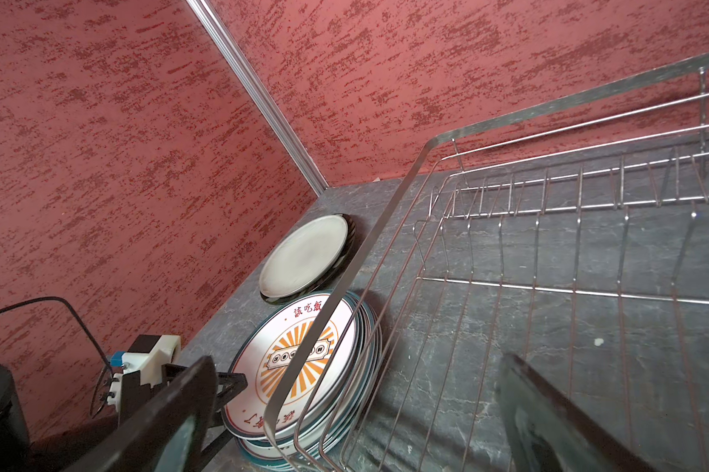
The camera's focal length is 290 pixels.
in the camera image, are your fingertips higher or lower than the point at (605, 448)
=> higher
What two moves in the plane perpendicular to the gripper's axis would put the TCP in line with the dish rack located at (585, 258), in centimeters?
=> 24.2 cm right, 8.6 cm down
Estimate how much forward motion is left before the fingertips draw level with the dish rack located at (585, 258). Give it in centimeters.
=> 17.7 cm
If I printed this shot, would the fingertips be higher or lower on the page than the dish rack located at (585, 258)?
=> lower
